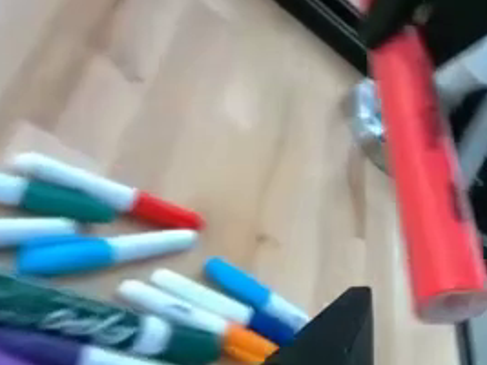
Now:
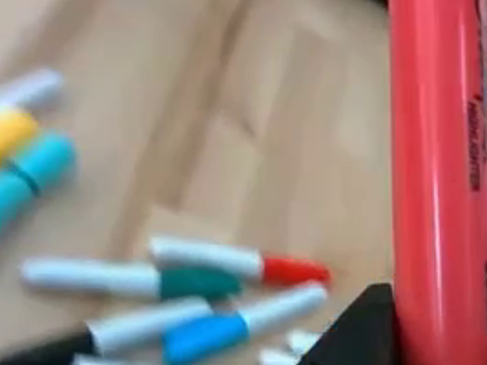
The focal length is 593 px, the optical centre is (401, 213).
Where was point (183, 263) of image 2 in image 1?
[50, 183]
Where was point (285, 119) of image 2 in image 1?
[171, 76]
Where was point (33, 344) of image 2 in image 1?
out of view
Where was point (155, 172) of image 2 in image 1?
[29, 91]
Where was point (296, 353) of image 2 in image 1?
[159, 288]
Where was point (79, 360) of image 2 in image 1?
out of view
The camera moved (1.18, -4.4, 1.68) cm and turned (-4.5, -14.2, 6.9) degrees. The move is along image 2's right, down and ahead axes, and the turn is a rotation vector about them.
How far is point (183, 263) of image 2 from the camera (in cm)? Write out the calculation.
Match in image 1: (50, 183)
Lens distortion: small
Without the rotation = (50, 183) rotated by (4.5, 14.2, -6.9) degrees = (221, 171)
Disparity in y = 171 - 263 = -92 px
Pixels from centre = 171 - 213 = -42 px
Depth = (focal length · move down - pixels from centre · move ahead) / disparity = (593 · (-4.4) - (-42) · 1.68) / (-92) = (-2609.2 - (-70.56)) / (-92) = -2538.64 / (-92) = 27.6 cm
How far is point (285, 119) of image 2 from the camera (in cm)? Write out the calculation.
Match in image 1: (171, 76)
Lens distortion: small
Without the rotation = (171, 76) rotated by (4.5, 14.2, -6.9) degrees = (309, 55)
Disparity in y = 55 - 119 = -64 px
Pixels from centre = 55 - 213 = -158 px
Depth = (focal length · move down - pixels from centre · move ahead) / disparity = (593 · (-4.4) - (-158) · 1.68) / (-64) = (-2609.2 - (-265.44)) / (-64) = -2343.76 / (-64) = 36.6 cm
